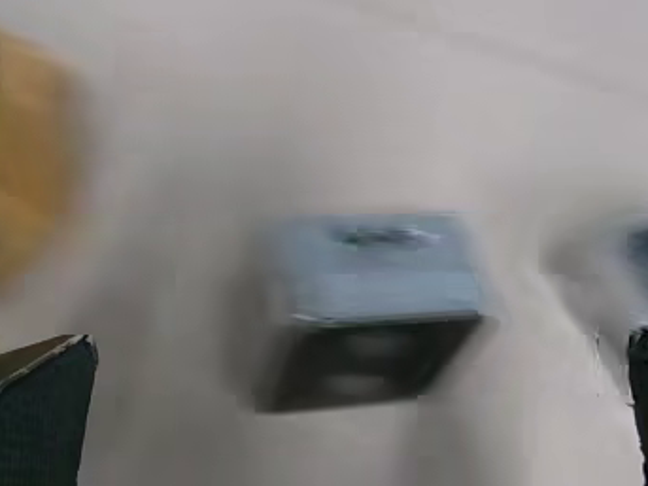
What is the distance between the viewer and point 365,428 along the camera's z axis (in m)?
0.162

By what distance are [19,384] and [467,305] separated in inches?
3.70

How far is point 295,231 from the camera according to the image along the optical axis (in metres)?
0.147

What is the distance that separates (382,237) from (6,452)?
0.312ft

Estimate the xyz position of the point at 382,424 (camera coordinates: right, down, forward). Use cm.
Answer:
(1.3, 4.0, 16.3)

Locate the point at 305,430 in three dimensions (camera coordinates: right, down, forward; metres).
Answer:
(-0.004, 0.040, 0.158)

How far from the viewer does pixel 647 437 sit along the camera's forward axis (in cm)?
9.6

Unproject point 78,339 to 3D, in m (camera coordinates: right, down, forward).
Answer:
(-0.031, 0.012, 0.093)

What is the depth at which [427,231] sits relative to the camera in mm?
155

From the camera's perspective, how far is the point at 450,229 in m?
0.157

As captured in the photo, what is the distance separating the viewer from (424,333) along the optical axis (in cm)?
14.8

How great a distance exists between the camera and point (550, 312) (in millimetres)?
195

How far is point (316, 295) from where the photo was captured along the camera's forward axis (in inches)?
5.46

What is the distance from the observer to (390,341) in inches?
5.78
